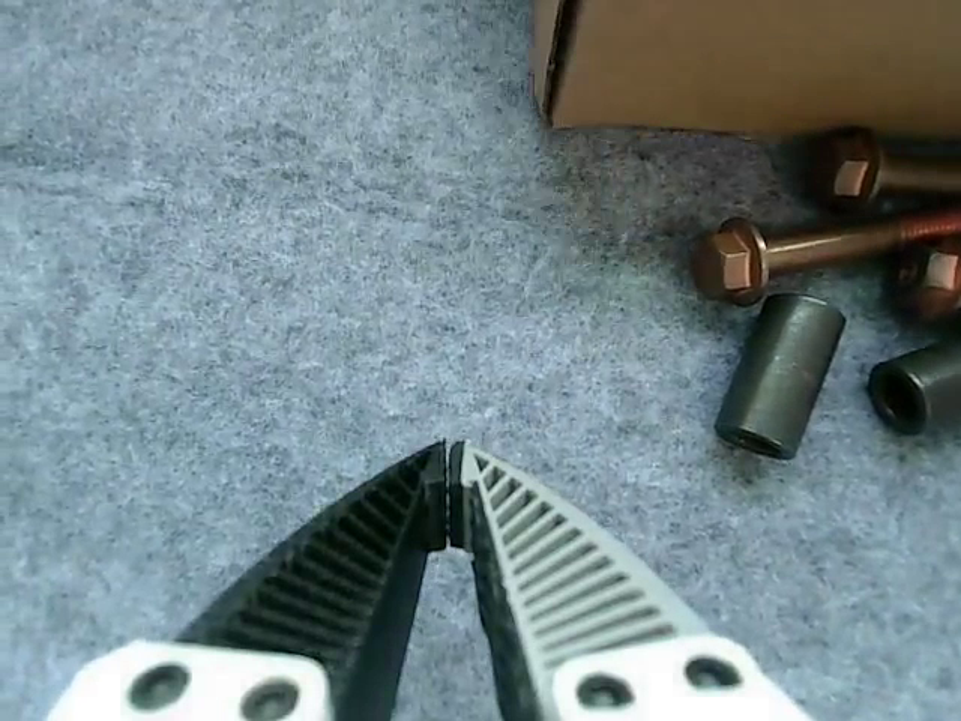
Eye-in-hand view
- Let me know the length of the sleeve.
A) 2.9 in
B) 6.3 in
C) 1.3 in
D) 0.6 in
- C
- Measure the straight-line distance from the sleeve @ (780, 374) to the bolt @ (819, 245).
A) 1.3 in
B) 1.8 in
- A
